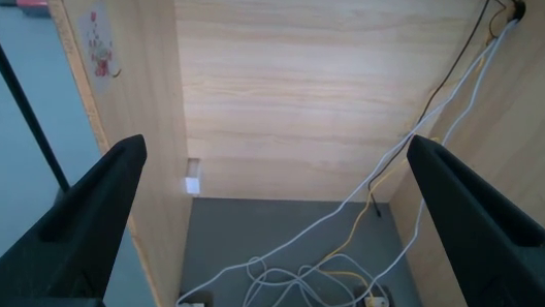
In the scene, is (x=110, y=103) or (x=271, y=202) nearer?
(x=110, y=103)

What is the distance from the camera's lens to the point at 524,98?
0.739 meters

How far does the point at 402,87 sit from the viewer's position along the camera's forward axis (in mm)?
917

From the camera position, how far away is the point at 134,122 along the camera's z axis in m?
0.484

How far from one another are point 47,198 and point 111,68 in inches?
33.43

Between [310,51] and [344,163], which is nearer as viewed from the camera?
[310,51]

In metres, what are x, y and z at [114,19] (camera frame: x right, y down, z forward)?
(-0.182, -0.154, 0.393)

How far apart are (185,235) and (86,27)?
802 mm

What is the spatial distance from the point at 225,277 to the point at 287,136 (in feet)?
1.475

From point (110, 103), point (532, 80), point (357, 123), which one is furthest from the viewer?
point (357, 123)

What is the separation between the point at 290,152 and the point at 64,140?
28.63 inches

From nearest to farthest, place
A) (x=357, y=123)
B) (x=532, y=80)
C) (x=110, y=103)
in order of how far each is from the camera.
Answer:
(x=110, y=103), (x=532, y=80), (x=357, y=123)

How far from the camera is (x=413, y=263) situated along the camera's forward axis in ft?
3.594

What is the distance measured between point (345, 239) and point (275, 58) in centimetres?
63.4

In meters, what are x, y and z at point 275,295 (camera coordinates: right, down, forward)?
(0.006, 0.411, 1.001)

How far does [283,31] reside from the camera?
78.6 cm

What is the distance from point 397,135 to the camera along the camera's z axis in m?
1.038

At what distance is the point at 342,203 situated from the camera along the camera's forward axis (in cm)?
122.7

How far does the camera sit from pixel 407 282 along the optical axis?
1.083m

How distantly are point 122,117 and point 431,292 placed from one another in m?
0.967

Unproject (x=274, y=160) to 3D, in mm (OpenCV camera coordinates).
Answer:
(3, 25, 1071)

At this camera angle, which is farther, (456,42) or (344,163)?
(344,163)

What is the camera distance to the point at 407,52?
0.847 m
